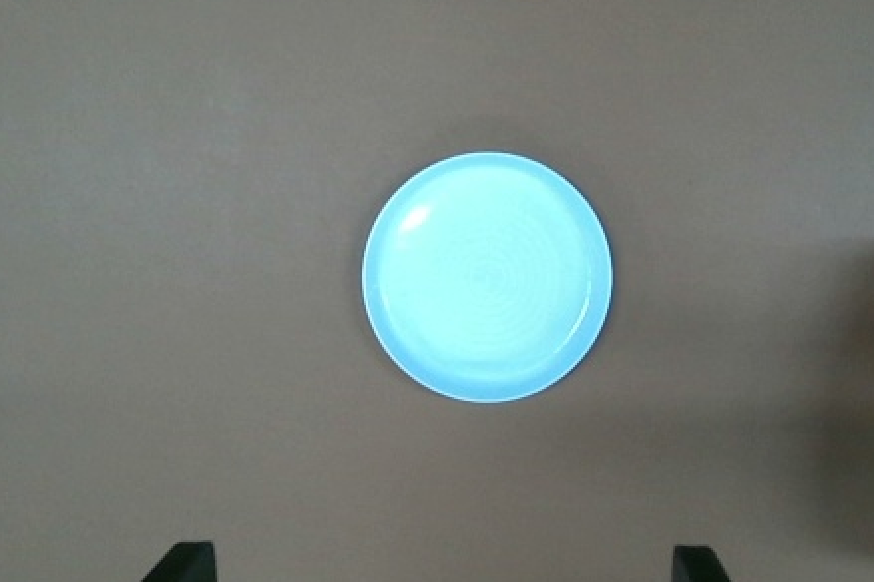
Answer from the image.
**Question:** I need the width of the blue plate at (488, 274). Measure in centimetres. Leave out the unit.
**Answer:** 18.7

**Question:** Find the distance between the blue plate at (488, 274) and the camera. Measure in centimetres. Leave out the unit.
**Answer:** 59.0

